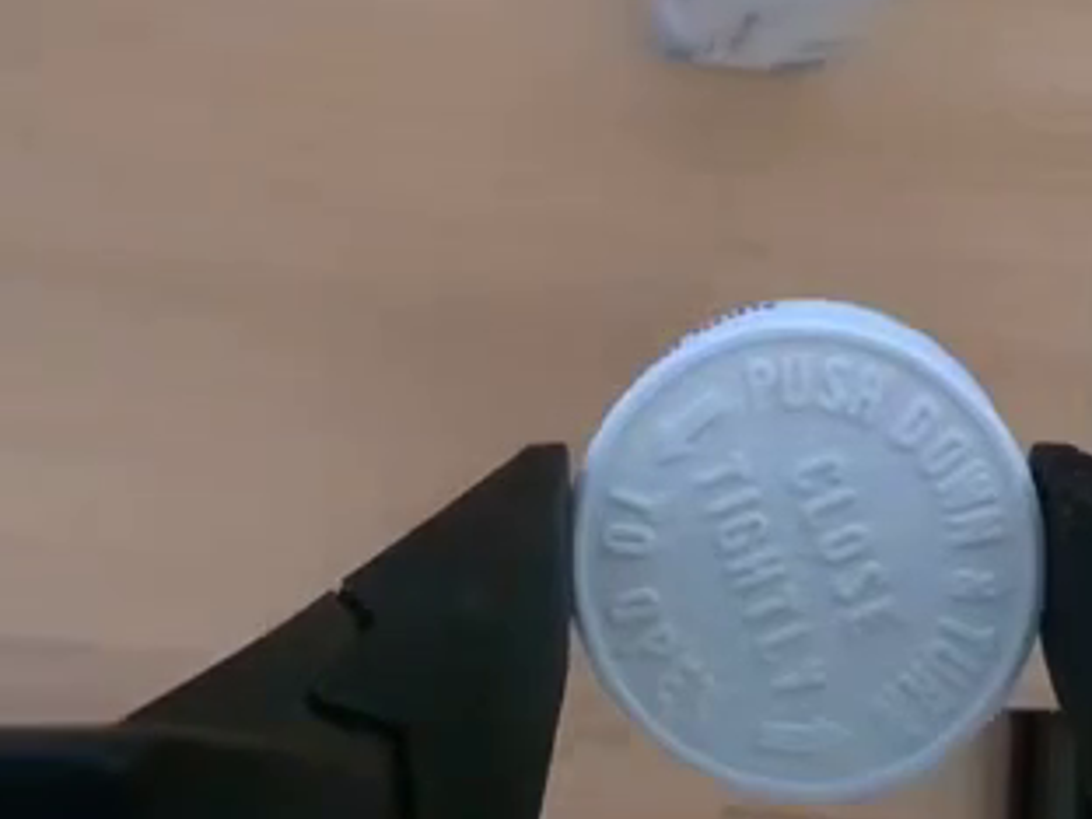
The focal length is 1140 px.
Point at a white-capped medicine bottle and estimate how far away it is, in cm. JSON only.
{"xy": [813, 547], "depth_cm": 10.6}
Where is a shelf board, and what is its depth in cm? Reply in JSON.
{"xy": [120, 183], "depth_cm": 20.6}
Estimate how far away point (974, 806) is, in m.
0.26
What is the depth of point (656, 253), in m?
0.22
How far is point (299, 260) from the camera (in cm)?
20.9
